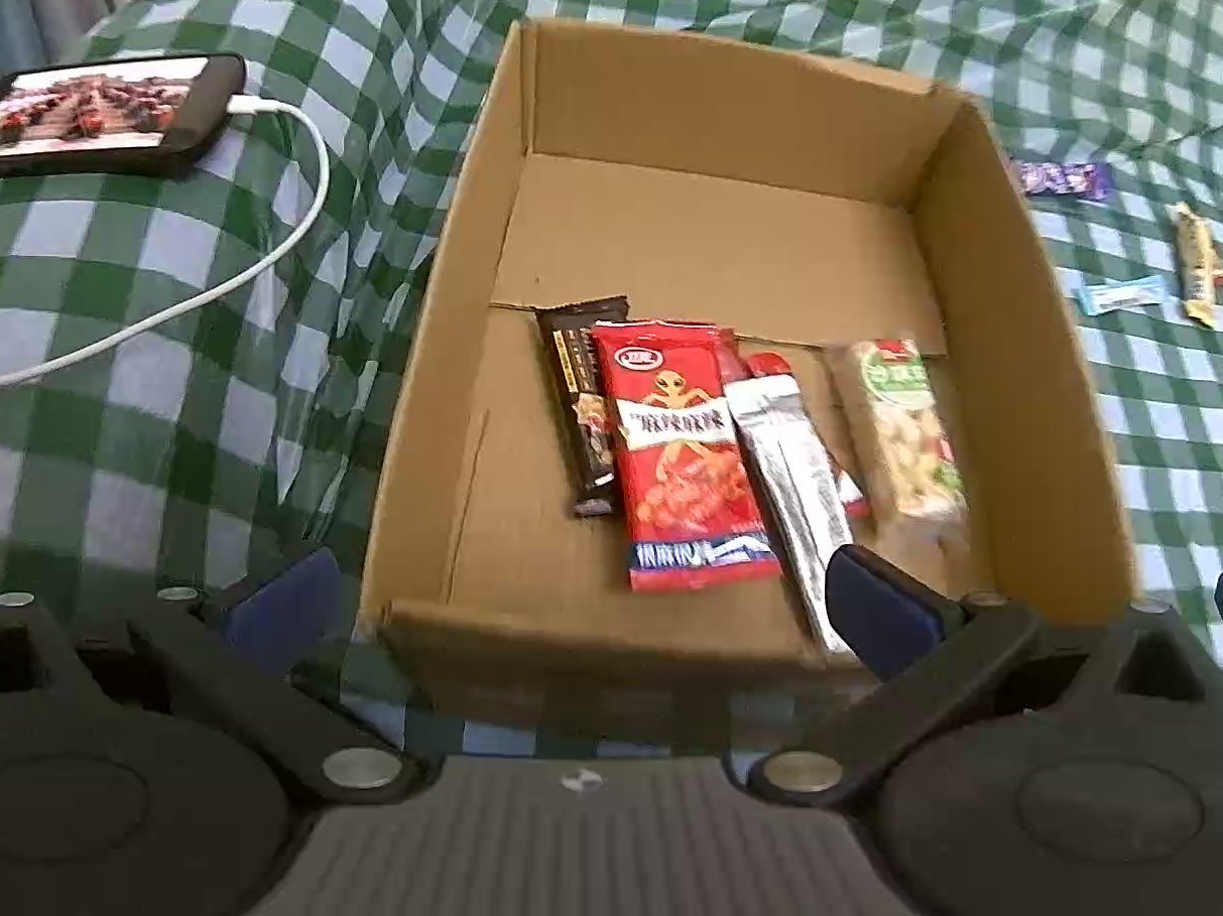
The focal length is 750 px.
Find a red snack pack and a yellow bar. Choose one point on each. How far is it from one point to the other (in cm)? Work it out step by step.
Red snack pack: at (685, 462), depth ≈ 31.9 cm
Yellow bar: at (1194, 266), depth ≈ 46.3 cm
Difference across the image ≈ 47.4 cm
Depth difference = 46.3 - 31.9 = 14.4 cm
Total distance = √(difference across the image² + depth difference²) = √(47.4² + 14.4²) = 49.5 cm
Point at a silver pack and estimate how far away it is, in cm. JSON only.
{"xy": [793, 493], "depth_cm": 32.1}
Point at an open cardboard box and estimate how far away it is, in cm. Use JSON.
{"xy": [1044, 339], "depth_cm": 30.1}
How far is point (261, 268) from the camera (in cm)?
25.8
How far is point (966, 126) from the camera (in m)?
0.386
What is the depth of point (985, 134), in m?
0.367
